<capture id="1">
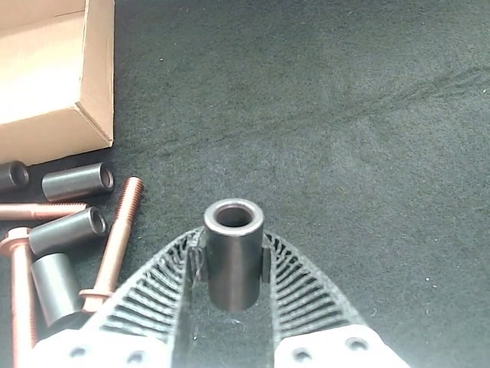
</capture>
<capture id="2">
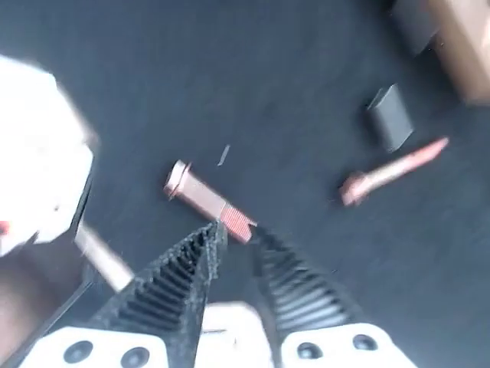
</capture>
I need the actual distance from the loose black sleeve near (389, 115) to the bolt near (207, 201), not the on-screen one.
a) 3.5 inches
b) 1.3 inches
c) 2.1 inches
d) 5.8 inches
d) 5.8 inches
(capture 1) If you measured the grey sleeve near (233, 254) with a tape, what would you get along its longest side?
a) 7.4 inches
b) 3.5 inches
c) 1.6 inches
c) 1.6 inches
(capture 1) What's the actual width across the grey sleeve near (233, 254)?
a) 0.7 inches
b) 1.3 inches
a) 0.7 inches
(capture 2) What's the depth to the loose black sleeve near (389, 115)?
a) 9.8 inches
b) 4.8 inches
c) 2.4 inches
a) 9.8 inches
